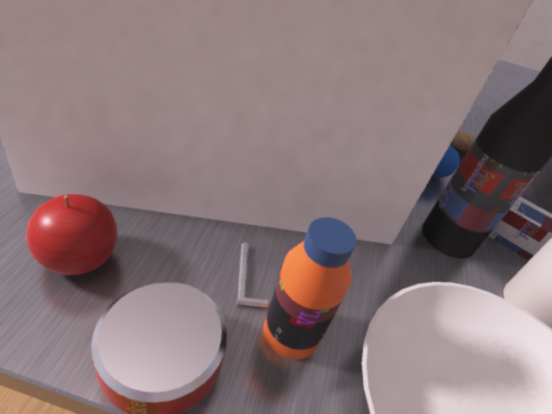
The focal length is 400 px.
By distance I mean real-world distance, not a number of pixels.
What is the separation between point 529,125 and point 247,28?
9.22 inches

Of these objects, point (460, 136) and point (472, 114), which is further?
point (472, 114)

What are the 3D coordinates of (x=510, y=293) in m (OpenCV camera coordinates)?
(0.223, 0.082, 0.383)

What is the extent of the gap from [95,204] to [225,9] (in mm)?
169

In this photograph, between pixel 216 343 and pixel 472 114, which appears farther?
pixel 472 114

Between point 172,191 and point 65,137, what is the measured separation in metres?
0.096

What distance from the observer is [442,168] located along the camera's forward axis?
0.496 meters

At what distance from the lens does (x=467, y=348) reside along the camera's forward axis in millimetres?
330

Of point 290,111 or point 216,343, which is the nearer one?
point 216,343

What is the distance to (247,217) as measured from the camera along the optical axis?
390 millimetres

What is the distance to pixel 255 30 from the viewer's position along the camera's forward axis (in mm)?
271

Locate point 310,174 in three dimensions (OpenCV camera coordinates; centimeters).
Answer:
(3.1, -2.8, 35.4)

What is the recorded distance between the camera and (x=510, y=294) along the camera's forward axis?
0.383 metres

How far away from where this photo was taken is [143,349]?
250 mm

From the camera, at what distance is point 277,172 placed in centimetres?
35.3

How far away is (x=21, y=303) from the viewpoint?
294 millimetres

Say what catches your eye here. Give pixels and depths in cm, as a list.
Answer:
- can [159,348]: 25.3 cm
- bottle [310,289]: 24.8 cm
- hex key [243,282]: 33.7 cm

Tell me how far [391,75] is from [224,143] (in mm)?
139
